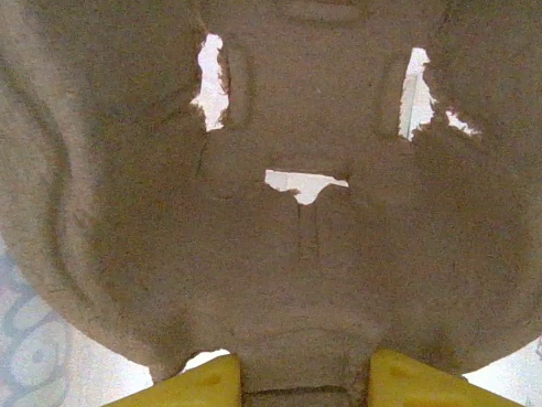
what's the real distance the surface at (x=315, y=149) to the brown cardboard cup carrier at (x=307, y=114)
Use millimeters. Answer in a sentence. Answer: distance from the surface at (x=315, y=149) to the brown cardboard cup carrier at (x=307, y=114) is roughly 9 millimetres
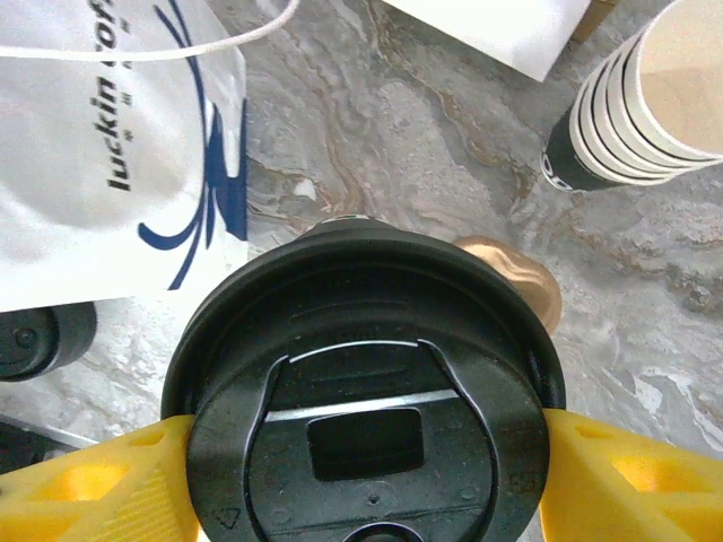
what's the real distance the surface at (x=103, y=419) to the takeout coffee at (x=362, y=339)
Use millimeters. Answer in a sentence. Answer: distance from the surface at (x=103, y=419) to the takeout coffee at (x=362, y=339) is roughly 449 millimetres
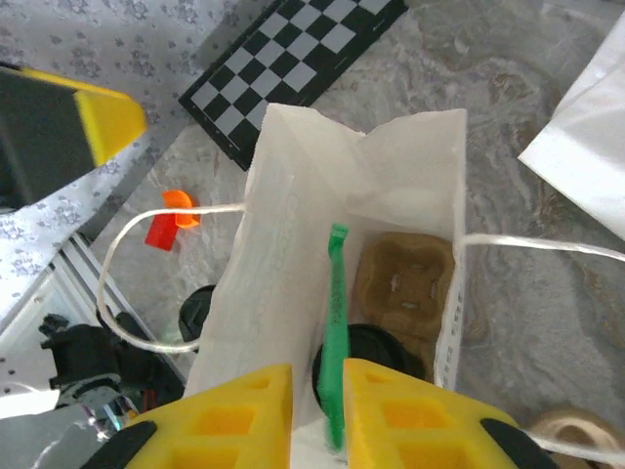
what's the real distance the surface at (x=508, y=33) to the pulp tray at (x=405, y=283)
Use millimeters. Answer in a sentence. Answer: distance from the surface at (x=508, y=33) to the pulp tray at (x=405, y=283) is roughly 370 millimetres
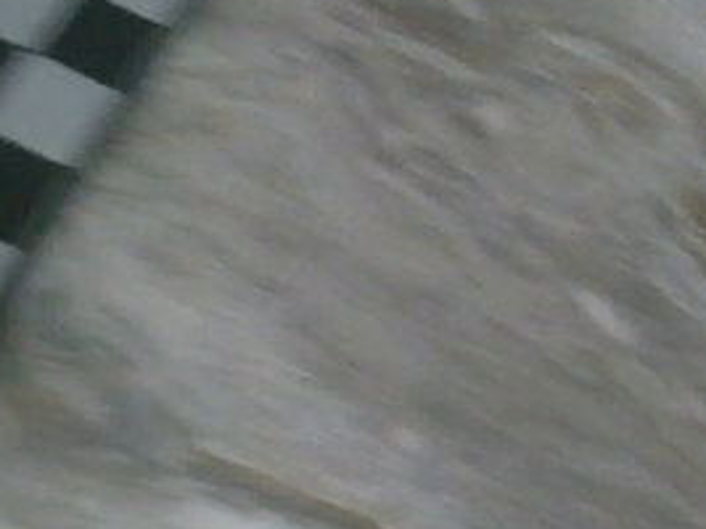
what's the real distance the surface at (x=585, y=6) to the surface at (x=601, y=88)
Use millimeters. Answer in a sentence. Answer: distance from the surface at (x=585, y=6) to the surface at (x=601, y=88) is roughly 53 millimetres
